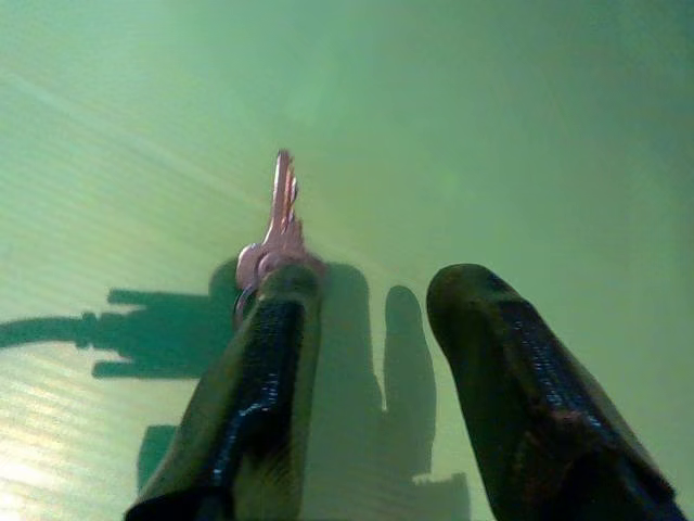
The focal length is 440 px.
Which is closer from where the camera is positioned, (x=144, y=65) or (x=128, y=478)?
(x=128, y=478)

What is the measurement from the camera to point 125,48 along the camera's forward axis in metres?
0.132

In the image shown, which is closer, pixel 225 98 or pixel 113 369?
pixel 113 369

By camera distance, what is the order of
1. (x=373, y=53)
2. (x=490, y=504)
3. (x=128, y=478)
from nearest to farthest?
1. (x=490, y=504)
2. (x=128, y=478)
3. (x=373, y=53)

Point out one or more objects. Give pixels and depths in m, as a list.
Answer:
- single brass key [280, 223]: 0.135 m

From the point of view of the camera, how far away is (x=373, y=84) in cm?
17.3

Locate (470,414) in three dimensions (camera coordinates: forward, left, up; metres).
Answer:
(0.083, -0.023, -0.029)

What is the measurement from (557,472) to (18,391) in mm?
105

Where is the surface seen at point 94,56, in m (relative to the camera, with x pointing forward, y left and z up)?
(0.127, 0.073, 0.058)

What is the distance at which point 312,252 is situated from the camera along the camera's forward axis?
13.6 cm

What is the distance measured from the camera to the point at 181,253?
4.71 inches

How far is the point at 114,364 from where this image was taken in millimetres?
105

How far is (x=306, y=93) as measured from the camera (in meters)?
0.156

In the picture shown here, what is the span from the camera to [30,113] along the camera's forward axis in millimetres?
114

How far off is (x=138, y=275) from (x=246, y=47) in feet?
0.290

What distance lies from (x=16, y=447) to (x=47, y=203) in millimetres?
56

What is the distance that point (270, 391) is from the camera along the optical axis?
61mm

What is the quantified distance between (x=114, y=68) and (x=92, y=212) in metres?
0.046
